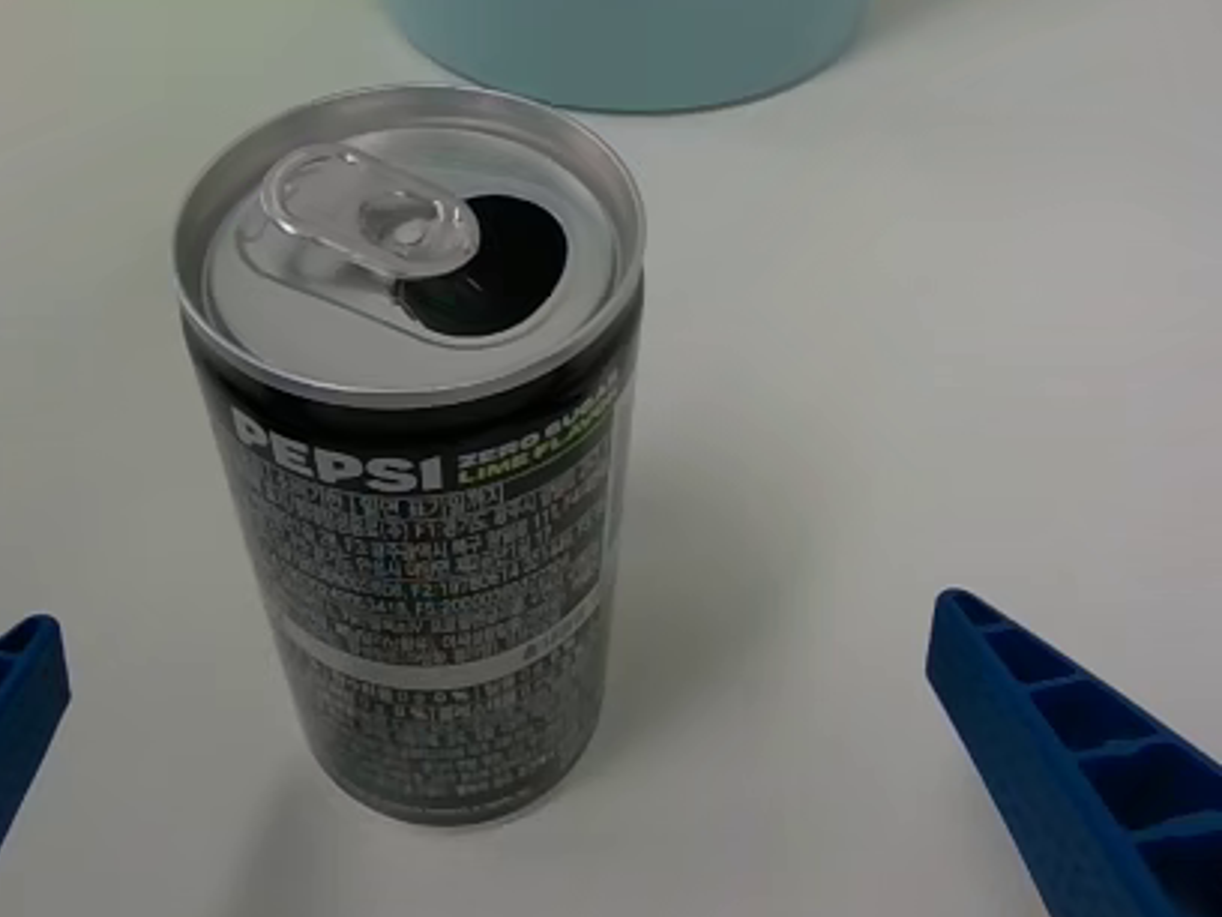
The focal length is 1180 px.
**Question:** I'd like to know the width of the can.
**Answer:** Around 0.047 m

